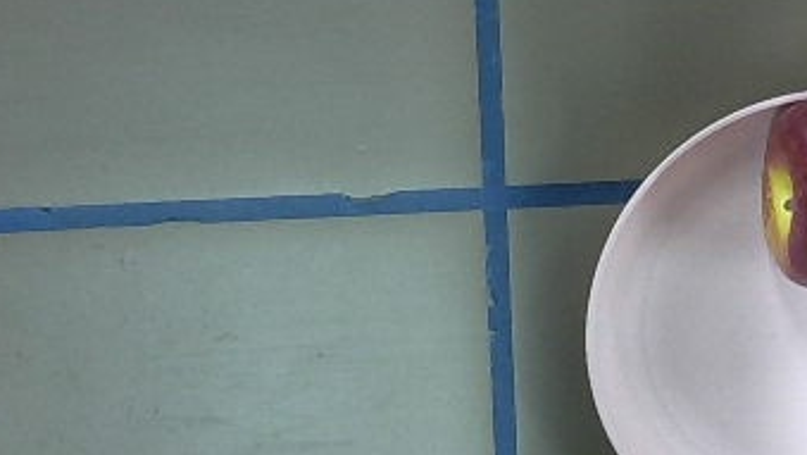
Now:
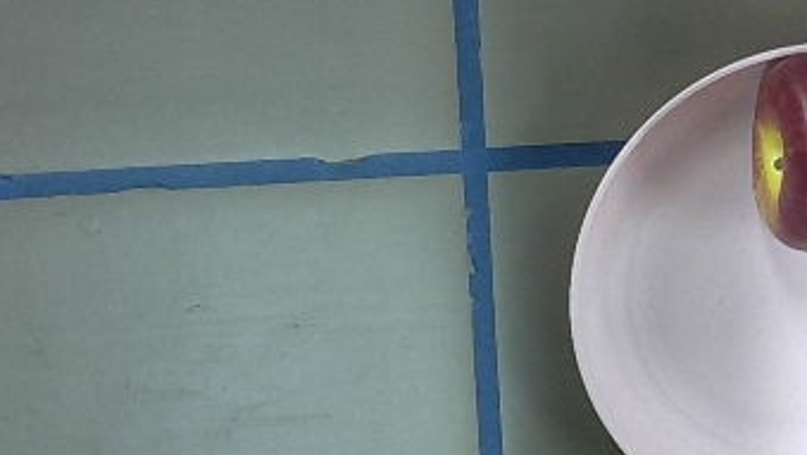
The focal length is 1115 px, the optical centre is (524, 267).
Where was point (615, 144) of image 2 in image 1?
[631, 183]
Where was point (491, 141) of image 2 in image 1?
[511, 179]
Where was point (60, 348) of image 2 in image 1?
[92, 375]
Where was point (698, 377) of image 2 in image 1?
[709, 409]
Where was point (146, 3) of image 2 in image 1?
[183, 45]
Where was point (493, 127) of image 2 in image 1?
[514, 166]
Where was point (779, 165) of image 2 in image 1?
[789, 206]
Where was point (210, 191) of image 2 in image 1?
[240, 225]
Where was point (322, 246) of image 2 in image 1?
[347, 279]
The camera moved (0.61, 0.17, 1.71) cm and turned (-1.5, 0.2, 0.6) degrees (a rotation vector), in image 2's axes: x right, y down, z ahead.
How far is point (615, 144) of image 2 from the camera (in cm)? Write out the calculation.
Match in image 1: (631, 183)
Lens distortion: small
Without the rotation = (631, 183) rotated by (1.5, -0.2, -0.6) degrees = (626, 153)
Disparity in x = 626 - 615 = 11 px
Pixels from centre = 626 - 524 = 102 px
Depth = (focal length × move right - pixels from centre × move ahead) / disparity = (1115 × 0.61 - 102 × 1.71) / 11 = (680.15 - 174.42) / 11 = 505.73 / 11 = 46.0 cm
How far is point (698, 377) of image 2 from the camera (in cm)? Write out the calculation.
Match in image 1: (709, 409)
Lens distortion: small
Without the rotation = (709, 409) rotated by (1.5, -0.2, -0.6) degrees = (706, 377)
Disparity in x = 706 - 698 = 8 px, too small to triangulate
Depth by eye ≈ 46.5 cm
